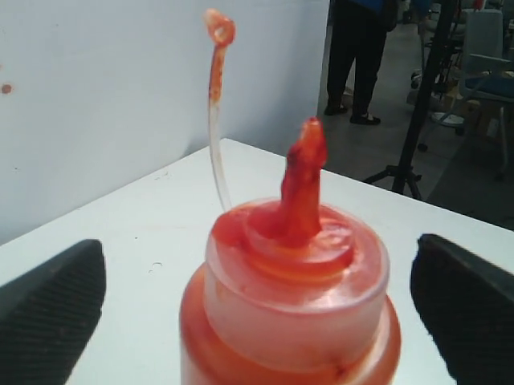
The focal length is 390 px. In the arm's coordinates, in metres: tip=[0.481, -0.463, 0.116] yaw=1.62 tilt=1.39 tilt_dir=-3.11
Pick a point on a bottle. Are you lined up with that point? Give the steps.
Bottle: at (286, 304)
Where the gripper would land if lowered straight down: (261, 279)
Offset right in the picture: about 0.005 m
Offset up in the picture: about -0.019 m
Picture right, in the arm's axes = (cos(yaw), sin(yaw)) = (cos(1.62), sin(1.62)) = (-0.049, 0.999)
Picture up, in the arm's axes = (-sin(yaw), cos(yaw)) = (-0.999, -0.049)
Move = offset right * picture right + offset up * picture up = 0.005 * (-0.049, 0.999) + (-0.019) * (-0.999, -0.049) = (0.019, 0.006) m
New position = tip + move = (0.481, -0.463) + (0.019, 0.006) = (0.500, -0.457) m
Distance to move = sqrt(0.019^2 + 0.006^2) = 0.01992 m
Lined up (within 0.02 m)? 0.01992 < 0.02, so yes
